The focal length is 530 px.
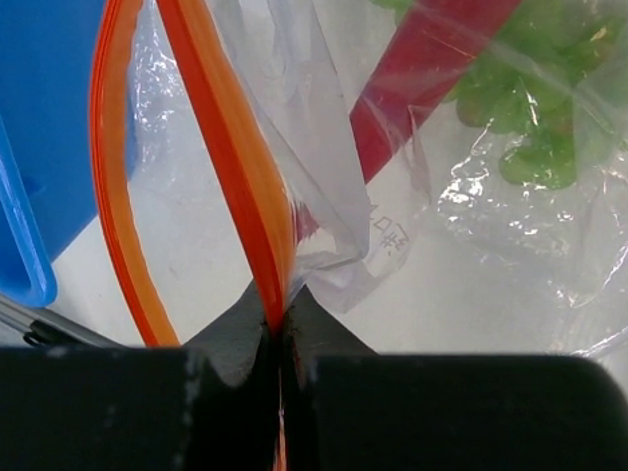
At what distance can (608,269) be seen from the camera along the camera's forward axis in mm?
287

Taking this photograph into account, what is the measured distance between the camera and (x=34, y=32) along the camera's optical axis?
25.7 centimetres

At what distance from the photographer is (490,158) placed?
0.281m

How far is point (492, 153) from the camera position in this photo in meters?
0.279

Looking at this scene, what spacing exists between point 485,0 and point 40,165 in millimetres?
253

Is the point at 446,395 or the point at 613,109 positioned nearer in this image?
the point at 446,395

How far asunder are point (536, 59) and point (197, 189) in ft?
0.863

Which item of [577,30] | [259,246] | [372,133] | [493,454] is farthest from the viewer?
[372,133]

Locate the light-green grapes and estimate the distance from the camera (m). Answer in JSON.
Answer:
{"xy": [532, 52], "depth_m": 0.239}

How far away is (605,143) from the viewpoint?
25.2 cm

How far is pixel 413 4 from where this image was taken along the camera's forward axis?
0.248m

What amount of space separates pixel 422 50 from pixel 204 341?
8.31 inches

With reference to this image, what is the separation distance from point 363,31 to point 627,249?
0.594 ft

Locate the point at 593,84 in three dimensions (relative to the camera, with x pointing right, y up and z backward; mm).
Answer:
(130, 70, -240)

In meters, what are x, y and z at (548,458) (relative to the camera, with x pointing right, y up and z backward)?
(0.013, -0.012, -0.030)

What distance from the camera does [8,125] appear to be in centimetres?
25.4

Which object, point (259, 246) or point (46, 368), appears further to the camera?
point (259, 246)

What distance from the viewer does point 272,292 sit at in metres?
0.109
